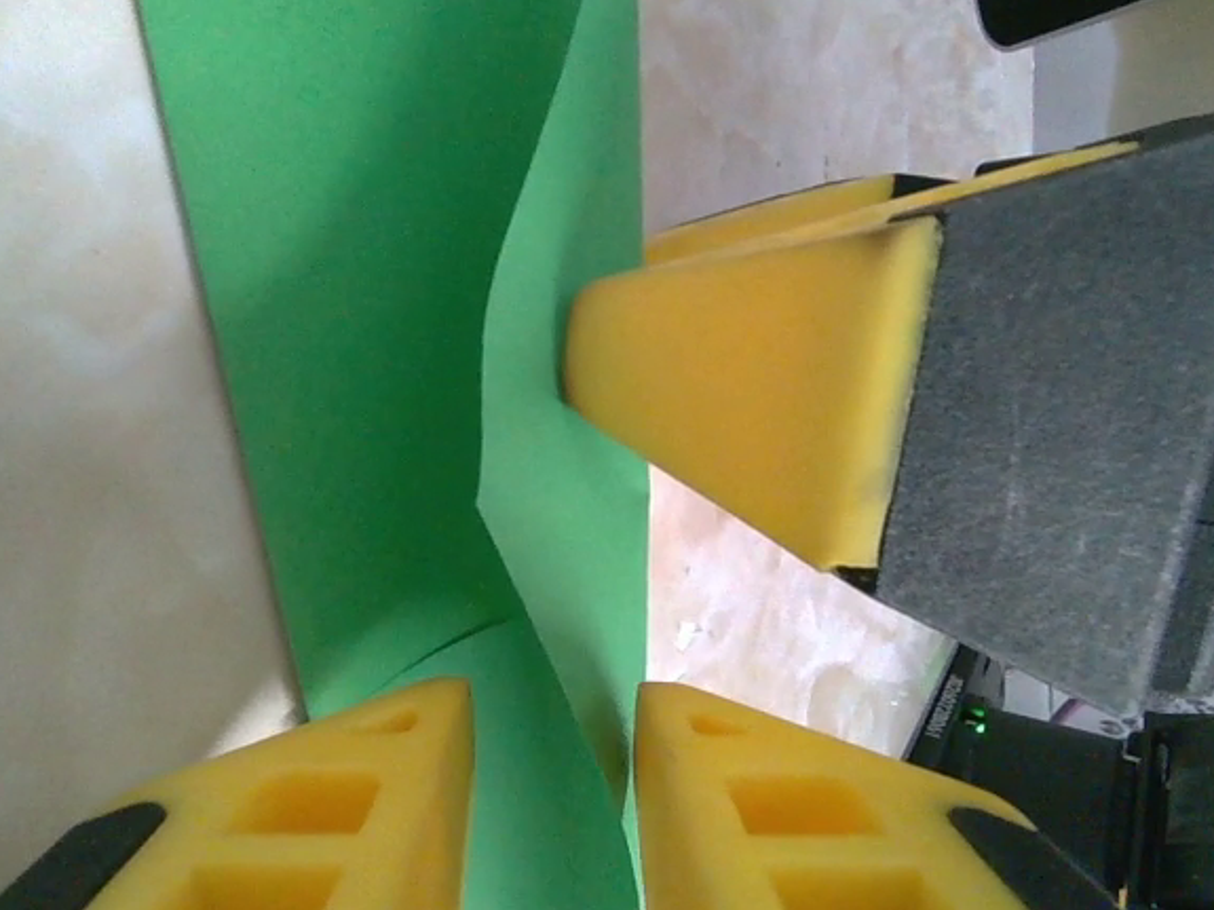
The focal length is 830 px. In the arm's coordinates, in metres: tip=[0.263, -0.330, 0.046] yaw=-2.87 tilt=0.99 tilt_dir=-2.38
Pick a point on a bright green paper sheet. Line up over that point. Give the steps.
Bright green paper sheet: pixel (400, 83)
Where the gripper would land: (386, 669)
Offset right in the picture ~ 0.002 m
Offset up in the picture ~ 0.076 m
Picture right, in the arm's axes = (cos(yaw), sin(yaw)) = (cos(-2.87), sin(-2.87)) = (-0.963, -0.268)
Picture up, in the arm's axes = (-sin(yaw), cos(yaw)) = (0.268, -0.963)
Move = offset right * picture right + offset up * picture up = 0.002 * (-0.963, -0.268) + 0.076 * (0.268, -0.963) = (0.018, -0.074) m
Goal = tip + move = (0.263, -0.330) + (0.018, -0.074) = (0.281, -0.404) m
Length of the move = sqrt(0.018**2 + (-0.074)**2) = 0.076 m
Already lined up (within 0.02 m)? 0.076 >= 0.02, so no
